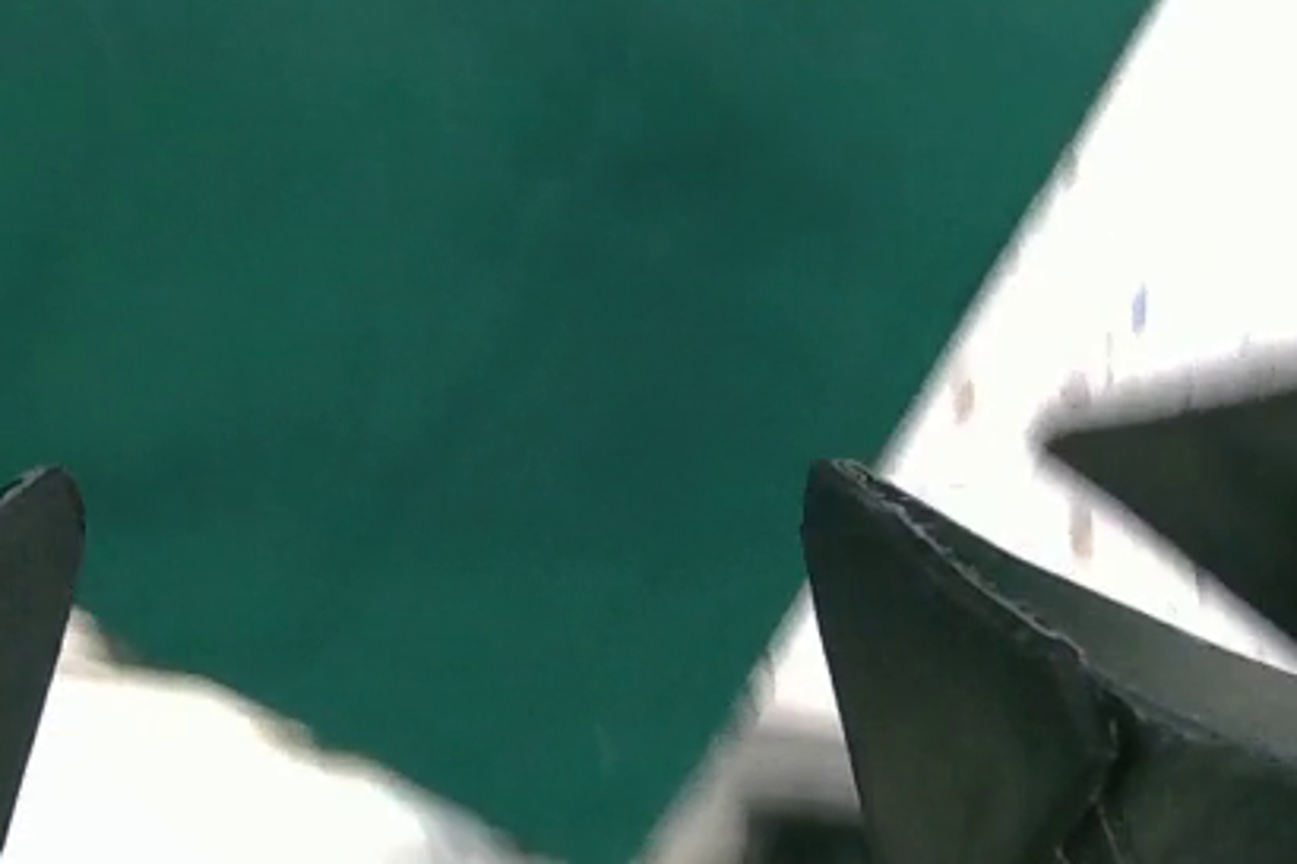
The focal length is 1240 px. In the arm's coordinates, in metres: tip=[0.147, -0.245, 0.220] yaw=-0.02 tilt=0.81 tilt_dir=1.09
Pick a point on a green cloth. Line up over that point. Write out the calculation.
Green cloth: at (143, 4)
Going straight down, the gripper lands at: (144, 282)
Error right in the picture ≈ 0.003 m
Error up in the picture ≈ 0.074 m
Picture right, in the arm's axes = (cos(yaw), sin(yaw)) = (cos(-0.02), sin(-0.02)) = (1.000, -0.020)
Picture up, in the arm's axes = (-sin(yaw), cos(yaw)) = (0.020, 1.000)
Move = error right · picture right + error up · picture up = 0.003 · (1.000, -0.020) + 0.074 · (0.020, 1.000) = (0.004, 0.074) m
Target = tip + move = (0.147, -0.245) + (0.004, 0.074) = (0.151, -0.171) m
Distance to move = √(0.004² + 0.074²) = 0.074 m
Lined up already (within 0.02 m)? 0.074 ≥ 0.02, so no
